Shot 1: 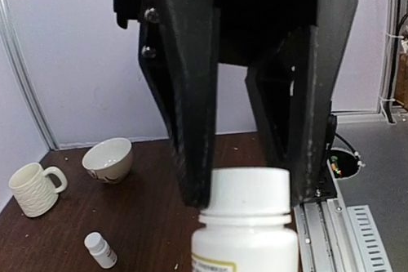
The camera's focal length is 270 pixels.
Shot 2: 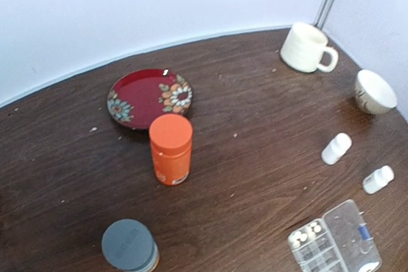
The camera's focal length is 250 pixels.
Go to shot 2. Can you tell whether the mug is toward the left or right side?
right

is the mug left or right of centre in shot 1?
left

